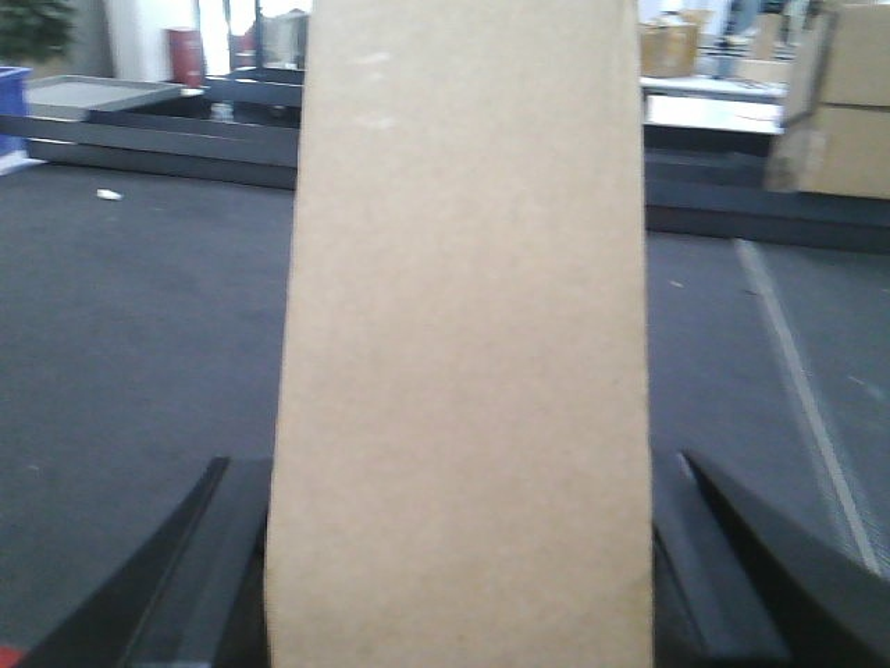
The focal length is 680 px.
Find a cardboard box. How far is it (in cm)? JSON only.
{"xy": [466, 350], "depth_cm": 8.5}
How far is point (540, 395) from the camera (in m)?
0.083
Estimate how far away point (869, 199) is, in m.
1.042
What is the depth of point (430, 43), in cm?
9.1
